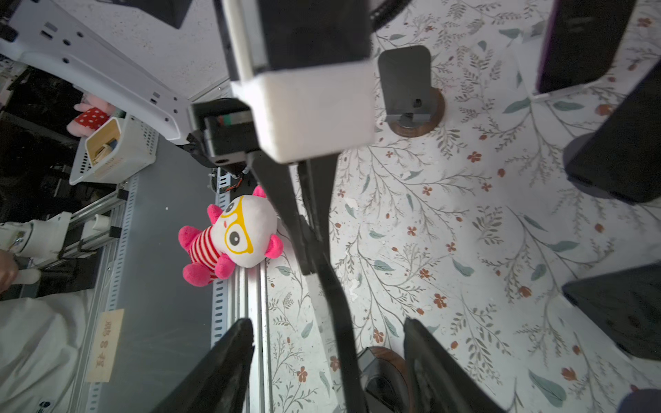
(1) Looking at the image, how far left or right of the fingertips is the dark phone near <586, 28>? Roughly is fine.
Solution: right: 29 centimeters
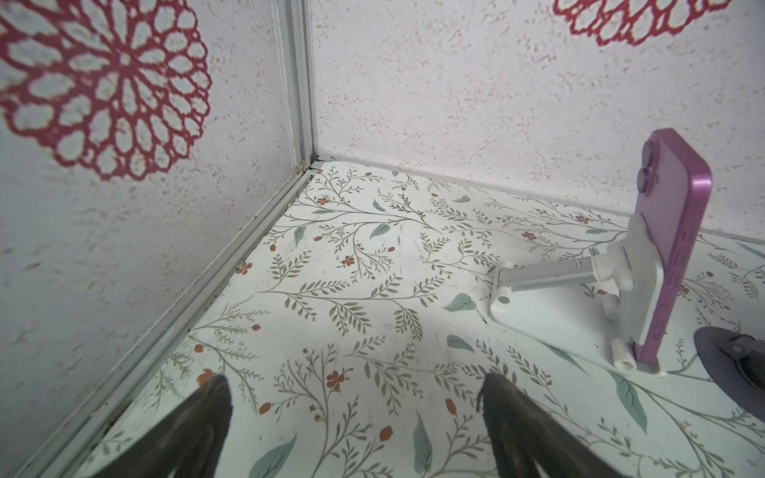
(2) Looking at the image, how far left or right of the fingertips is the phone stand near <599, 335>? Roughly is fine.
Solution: right: 20 centimeters
